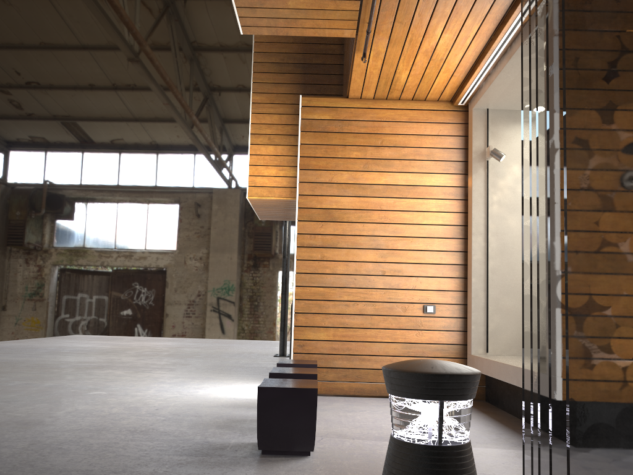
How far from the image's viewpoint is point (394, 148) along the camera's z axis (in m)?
5.66

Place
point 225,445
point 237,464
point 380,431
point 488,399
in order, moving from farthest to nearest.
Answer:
1. point 488,399
2. point 380,431
3. point 225,445
4. point 237,464

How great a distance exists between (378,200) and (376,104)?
1.01 meters

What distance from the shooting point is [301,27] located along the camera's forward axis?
434 centimetres

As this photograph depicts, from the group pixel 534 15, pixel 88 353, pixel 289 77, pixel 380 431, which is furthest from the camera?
pixel 88 353

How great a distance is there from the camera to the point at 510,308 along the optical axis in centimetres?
534

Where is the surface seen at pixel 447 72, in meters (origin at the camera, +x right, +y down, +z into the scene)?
(1.21, -1.77, 5.03)

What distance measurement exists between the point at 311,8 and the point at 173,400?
11.4 ft

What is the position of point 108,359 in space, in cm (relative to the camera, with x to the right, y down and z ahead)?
(-332, 150, 875)

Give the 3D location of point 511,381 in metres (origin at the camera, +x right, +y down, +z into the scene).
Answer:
(1.49, 0.90, 4.20)

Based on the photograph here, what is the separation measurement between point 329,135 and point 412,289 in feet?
5.94

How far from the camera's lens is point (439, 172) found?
18.5 ft

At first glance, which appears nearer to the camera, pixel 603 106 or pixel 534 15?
pixel 603 106

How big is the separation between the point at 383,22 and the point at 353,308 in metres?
2.65

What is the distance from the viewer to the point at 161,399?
495cm

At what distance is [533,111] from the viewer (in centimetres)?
126

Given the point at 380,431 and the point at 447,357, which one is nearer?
the point at 380,431

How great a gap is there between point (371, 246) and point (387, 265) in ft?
0.83

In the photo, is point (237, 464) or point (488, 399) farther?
point (488, 399)

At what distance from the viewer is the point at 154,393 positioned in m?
5.30

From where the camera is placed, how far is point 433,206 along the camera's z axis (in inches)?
221

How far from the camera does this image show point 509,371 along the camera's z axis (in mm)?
4255

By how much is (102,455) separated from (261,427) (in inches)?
34.8
